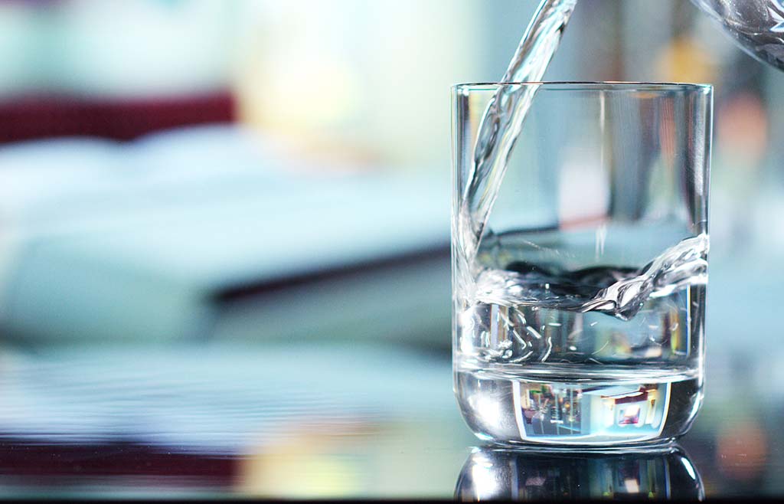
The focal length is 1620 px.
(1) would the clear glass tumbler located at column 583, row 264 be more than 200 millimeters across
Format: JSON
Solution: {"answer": false}
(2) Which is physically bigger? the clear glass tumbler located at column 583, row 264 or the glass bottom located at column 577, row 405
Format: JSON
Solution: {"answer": "clear glass tumbler"}
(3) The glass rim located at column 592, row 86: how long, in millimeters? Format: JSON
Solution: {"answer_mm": 74}
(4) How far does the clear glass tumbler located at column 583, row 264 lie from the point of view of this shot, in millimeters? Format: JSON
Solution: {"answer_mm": 476}
